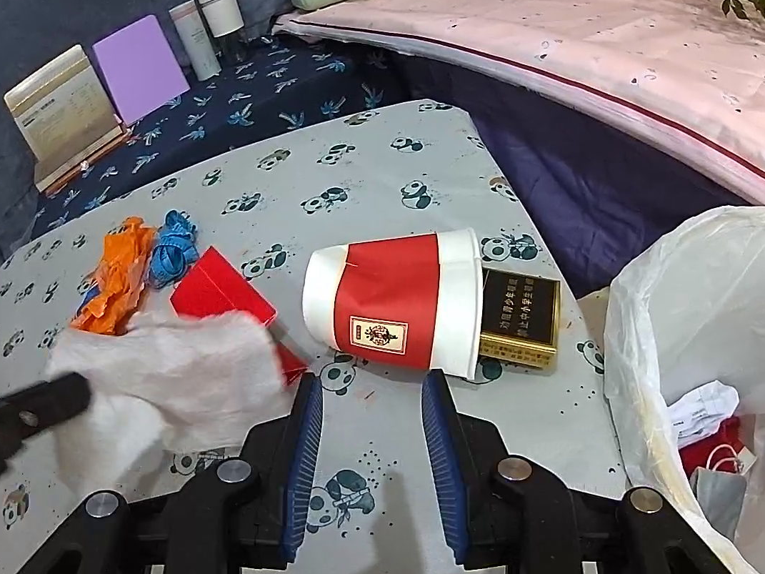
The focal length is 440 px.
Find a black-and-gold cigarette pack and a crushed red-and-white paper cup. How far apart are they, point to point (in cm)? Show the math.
Black-and-gold cigarette pack: at (520, 304), depth ≈ 20.9 cm
Crushed red-and-white paper cup: at (393, 302), depth ≈ 20.6 cm
Gap across the image ≈ 6.3 cm
Depth gap = 20.9 − 20.6 = 0.3 cm
Distance = √(gap across the image² + depth gap²) = √(6.3² + 0.3²) = 6.3 cm
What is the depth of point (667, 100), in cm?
27.6
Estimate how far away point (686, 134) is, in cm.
26.5
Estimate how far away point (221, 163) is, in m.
0.452
